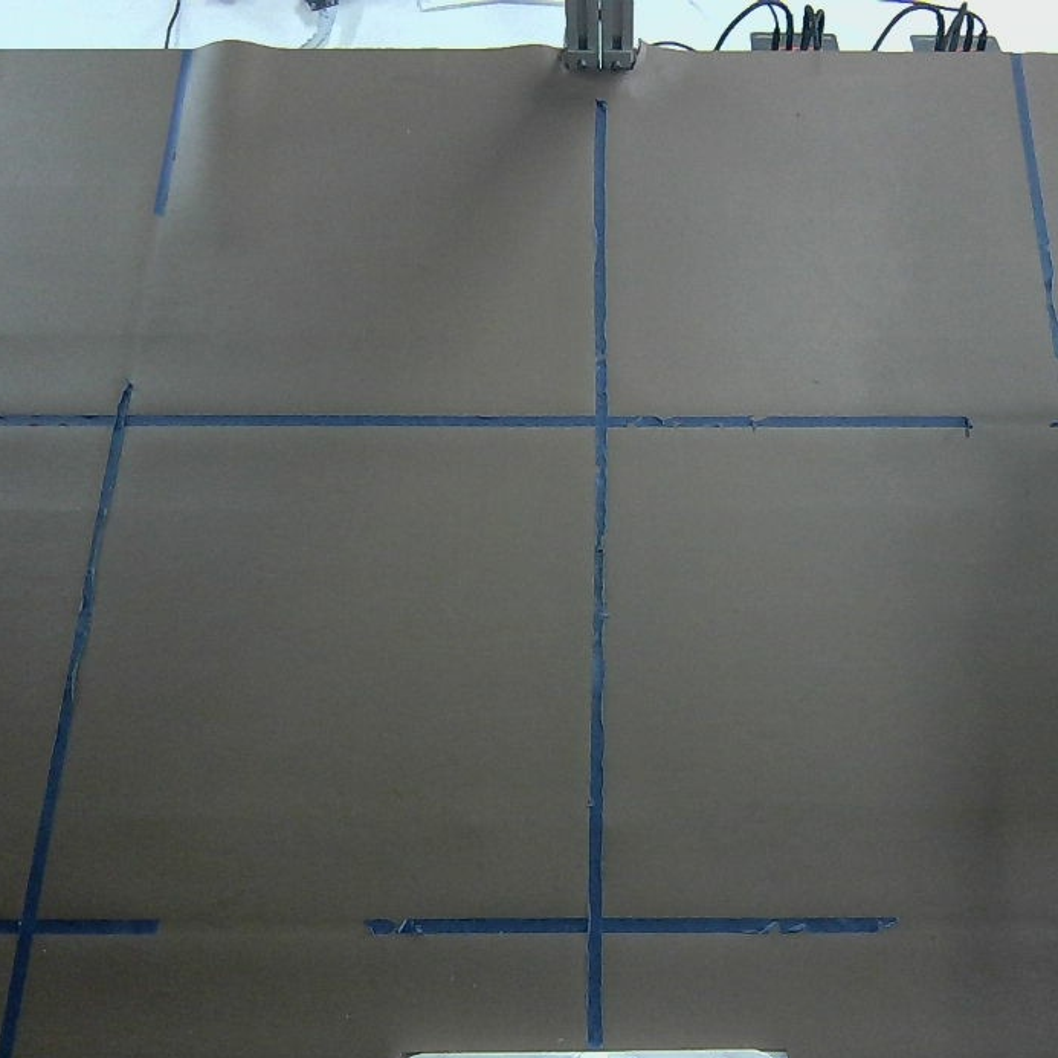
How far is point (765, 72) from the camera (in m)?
1.031
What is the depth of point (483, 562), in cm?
85.3
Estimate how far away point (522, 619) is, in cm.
83.8
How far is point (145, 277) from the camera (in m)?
0.941
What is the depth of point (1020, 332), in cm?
93.5
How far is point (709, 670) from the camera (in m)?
0.825
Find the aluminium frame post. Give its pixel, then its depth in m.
(599, 34), 0.993 m
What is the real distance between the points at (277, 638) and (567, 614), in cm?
22.5
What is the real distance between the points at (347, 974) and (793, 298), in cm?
65.2
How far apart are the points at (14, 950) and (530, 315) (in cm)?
62.3
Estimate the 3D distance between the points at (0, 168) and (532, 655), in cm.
68.3
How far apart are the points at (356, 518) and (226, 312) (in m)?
0.234
